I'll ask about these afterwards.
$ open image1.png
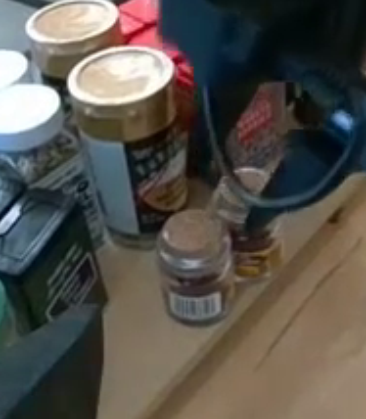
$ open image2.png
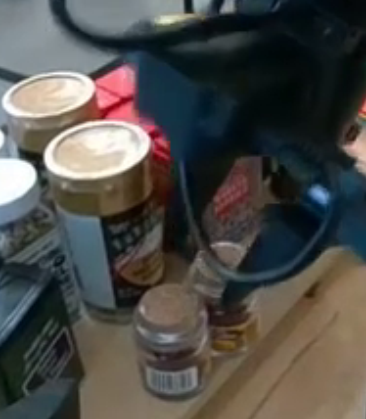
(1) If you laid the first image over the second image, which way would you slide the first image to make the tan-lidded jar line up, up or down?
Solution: Down.
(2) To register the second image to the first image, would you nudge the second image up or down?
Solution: Up.
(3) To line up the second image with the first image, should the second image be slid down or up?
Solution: Up.
